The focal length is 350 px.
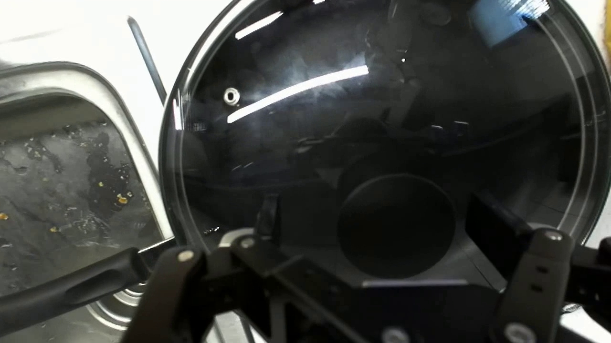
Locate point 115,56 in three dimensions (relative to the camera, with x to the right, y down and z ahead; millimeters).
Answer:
(-145, -83, 261)

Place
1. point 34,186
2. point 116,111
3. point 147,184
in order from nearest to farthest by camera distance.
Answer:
point 116,111 → point 147,184 → point 34,186

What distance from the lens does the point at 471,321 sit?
0.258 feet

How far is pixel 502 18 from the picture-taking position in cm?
21.1

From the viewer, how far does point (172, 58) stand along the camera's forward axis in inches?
10.32

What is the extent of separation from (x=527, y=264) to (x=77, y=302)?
264mm

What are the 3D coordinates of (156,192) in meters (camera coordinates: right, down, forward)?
(-0.130, 0.021, 0.298)

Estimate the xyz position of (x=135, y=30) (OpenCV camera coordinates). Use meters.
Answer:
(-0.127, -0.100, 0.255)

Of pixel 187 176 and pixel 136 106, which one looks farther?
pixel 136 106

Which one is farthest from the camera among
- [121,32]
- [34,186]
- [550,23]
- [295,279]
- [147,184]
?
[34,186]

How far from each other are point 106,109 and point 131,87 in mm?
30

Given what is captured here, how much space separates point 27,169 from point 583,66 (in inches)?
22.23

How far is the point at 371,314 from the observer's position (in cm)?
7.5

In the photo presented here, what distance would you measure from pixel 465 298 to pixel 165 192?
7.82 inches

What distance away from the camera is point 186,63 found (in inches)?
7.95

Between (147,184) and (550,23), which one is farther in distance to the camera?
(147,184)

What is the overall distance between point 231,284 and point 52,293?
0.198 m

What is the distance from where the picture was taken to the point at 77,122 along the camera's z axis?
1.337 feet

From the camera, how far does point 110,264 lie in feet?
0.770

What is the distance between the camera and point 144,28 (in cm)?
25.6

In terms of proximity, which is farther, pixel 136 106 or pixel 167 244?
pixel 136 106

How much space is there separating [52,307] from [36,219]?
29.9 centimetres

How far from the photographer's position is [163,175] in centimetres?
22.8
